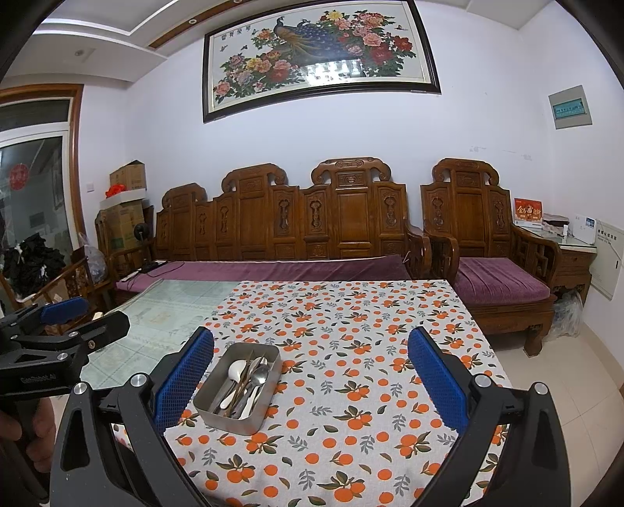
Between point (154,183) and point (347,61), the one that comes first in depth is point (347,61).
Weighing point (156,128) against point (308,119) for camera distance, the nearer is point (308,119).
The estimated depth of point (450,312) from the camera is 0.6 m.
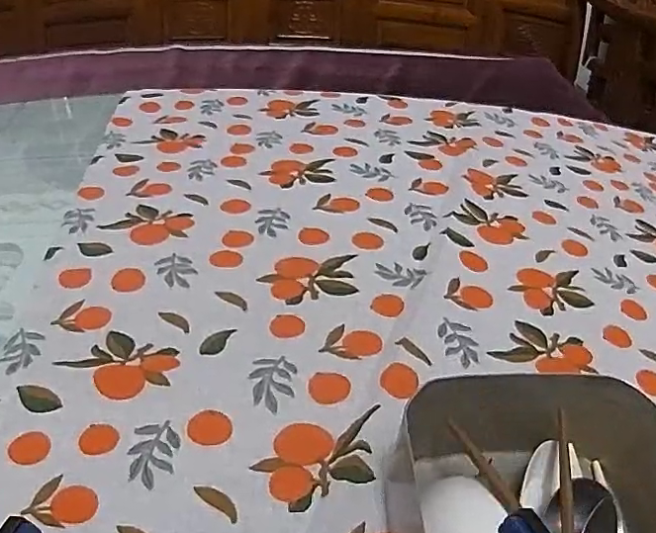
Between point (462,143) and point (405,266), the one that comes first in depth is point (405,266).
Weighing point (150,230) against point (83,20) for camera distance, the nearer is point (150,230).
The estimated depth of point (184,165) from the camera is 0.5 m.
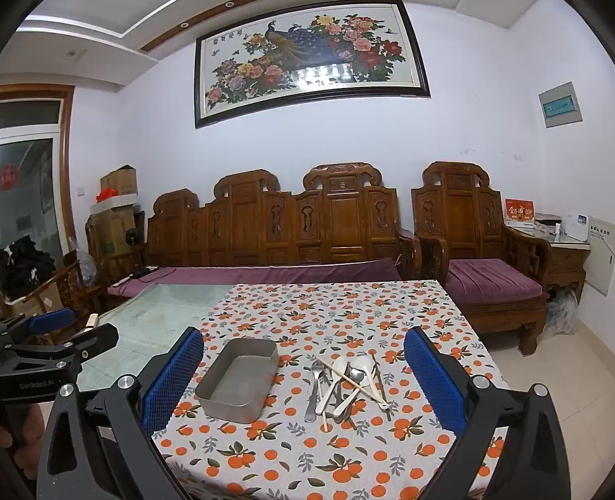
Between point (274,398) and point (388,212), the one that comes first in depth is point (274,398).
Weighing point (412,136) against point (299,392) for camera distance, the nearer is point (299,392).
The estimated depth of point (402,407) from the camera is 0.4 m.
